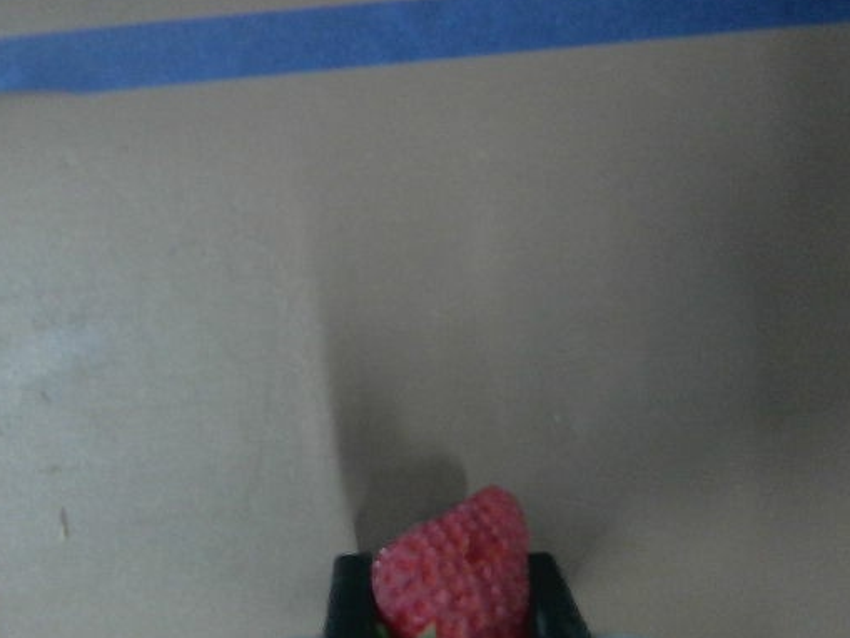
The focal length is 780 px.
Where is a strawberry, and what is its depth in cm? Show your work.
Location: (451, 590)
Edges: (376, 599), (526, 599)
Apparent size = 526 − 376 = 150 px
Actual size ≈ 2.6 cm
Distance = focal length × actual size ÷ apparent size = 780 × 2.6 ÷ 150 = 13.5 cm
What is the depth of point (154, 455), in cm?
14.9
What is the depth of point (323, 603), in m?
0.16
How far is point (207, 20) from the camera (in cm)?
12.8
